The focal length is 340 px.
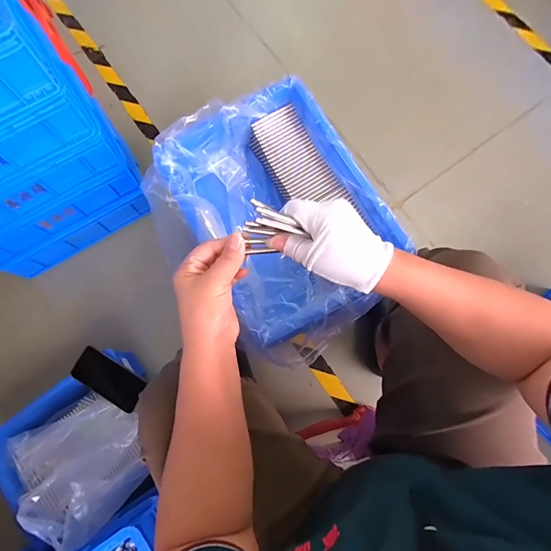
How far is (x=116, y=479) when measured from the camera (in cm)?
59.0

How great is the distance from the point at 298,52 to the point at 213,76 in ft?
2.83

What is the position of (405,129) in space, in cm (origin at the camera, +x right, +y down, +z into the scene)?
(53.1, -59.5, 146.2)

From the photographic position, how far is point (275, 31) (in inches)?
66.99

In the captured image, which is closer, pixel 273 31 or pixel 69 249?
pixel 69 249

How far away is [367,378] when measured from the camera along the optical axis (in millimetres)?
807

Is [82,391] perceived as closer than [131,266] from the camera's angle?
Yes

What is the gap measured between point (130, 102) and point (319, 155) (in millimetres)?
663

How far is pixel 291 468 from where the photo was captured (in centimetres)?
38.8

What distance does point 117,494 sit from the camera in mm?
585

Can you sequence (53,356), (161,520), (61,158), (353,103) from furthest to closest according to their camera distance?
(353,103) → (53,356) → (61,158) → (161,520)

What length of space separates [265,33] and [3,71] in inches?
62.08

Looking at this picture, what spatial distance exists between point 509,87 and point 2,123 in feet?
4.25

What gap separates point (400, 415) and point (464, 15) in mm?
1224

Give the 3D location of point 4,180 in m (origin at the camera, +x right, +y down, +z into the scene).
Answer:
(-0.489, -0.170, 0.609)

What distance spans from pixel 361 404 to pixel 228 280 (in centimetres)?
60.2

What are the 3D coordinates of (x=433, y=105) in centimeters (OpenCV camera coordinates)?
(58.3, -62.4, 132.7)

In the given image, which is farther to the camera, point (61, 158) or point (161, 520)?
point (61, 158)

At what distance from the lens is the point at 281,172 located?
0.67 m

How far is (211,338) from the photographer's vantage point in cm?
31.6

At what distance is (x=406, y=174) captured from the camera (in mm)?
1544

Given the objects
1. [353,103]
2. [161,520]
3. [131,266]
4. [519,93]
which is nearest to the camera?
[161,520]

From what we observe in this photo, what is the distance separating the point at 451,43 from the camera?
1.18m
